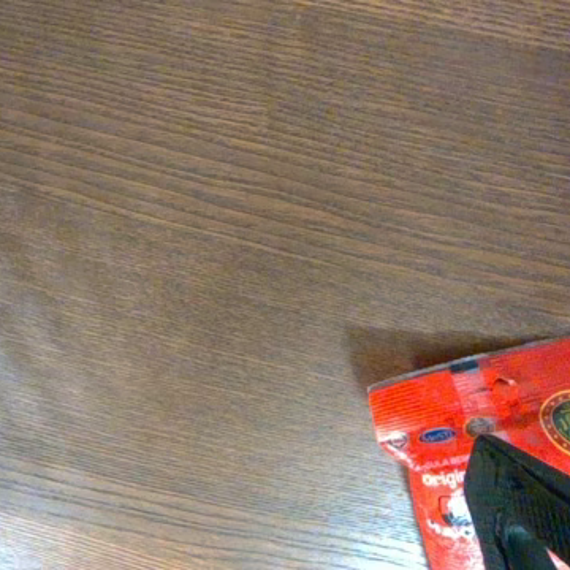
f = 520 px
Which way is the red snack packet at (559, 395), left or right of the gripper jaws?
right

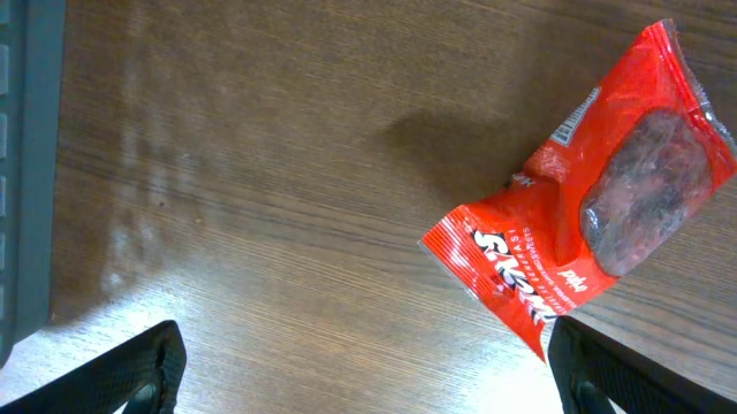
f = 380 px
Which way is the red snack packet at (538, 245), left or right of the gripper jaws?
right

